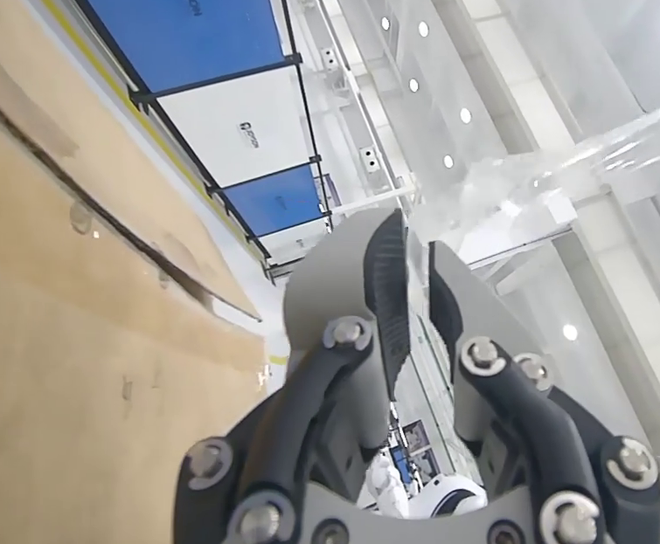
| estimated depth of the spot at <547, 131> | 4.884 m |
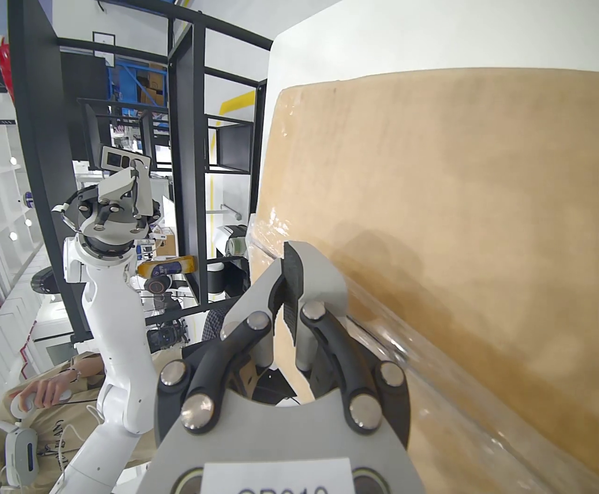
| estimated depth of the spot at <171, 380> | 0.066 m |
